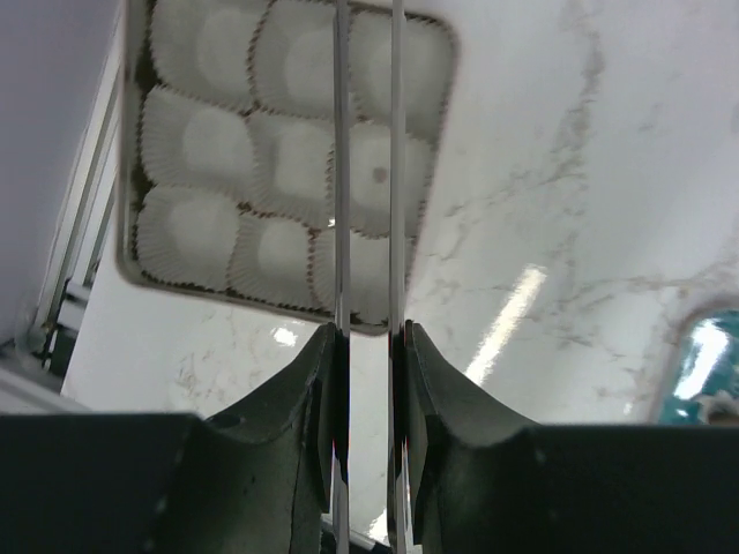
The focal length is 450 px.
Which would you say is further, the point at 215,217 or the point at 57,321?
the point at 57,321

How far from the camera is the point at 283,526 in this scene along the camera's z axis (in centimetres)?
6.5

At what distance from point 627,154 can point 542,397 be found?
0.587 feet

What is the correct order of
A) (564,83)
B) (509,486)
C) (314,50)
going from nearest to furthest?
(509,486) < (314,50) < (564,83)

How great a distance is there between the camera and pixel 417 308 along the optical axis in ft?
1.069

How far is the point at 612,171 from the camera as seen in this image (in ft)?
0.953

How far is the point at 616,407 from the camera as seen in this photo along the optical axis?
0.333 m

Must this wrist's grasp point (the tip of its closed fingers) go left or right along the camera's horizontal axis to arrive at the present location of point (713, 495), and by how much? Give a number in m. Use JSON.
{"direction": "right", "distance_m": 0.025}

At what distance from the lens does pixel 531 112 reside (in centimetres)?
28.5

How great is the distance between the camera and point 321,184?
272 mm

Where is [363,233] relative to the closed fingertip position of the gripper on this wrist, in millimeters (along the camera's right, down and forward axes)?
(-6, -47, 141)

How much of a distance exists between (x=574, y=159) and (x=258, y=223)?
0.206m

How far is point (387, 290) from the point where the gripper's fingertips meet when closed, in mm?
148

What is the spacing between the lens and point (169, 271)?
29.3cm

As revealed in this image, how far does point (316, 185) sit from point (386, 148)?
4.9 cm

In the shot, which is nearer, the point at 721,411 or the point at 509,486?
the point at 509,486

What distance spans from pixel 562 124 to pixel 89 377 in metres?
0.404

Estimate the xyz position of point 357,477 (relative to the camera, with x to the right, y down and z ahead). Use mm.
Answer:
(-15, 162, 368)

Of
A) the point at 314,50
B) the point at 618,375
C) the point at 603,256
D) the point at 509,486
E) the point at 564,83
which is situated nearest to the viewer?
the point at 509,486

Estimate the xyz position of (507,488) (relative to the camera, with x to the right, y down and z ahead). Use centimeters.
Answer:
(1.2, 2.0, 4.2)

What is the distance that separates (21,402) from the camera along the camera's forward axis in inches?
14.84

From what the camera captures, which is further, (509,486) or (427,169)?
(427,169)

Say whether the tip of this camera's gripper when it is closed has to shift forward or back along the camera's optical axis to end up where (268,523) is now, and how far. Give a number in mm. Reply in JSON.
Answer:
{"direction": "back", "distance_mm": 91}

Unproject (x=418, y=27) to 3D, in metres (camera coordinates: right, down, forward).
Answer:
(0.026, -0.153, 0.273)

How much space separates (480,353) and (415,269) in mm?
79

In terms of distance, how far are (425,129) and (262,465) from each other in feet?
0.859

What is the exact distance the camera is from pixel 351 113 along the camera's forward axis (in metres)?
0.264
